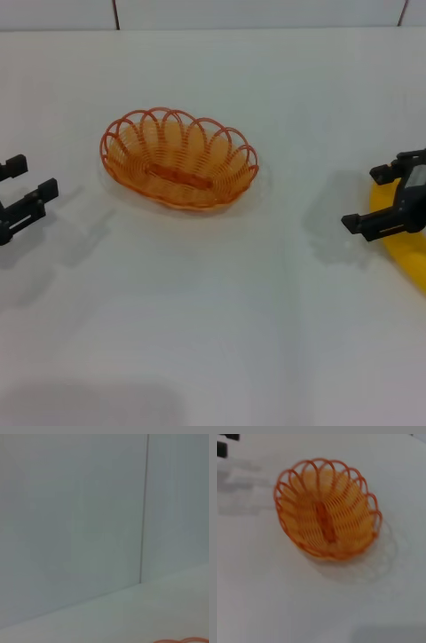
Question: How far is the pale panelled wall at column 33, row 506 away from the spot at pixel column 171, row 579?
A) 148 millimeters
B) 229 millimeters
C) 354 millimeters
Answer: C

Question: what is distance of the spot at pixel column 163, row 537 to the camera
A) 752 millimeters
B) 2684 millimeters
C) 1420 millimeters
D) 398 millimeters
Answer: A

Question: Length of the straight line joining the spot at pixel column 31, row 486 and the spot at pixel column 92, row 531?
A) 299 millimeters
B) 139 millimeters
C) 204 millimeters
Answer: B

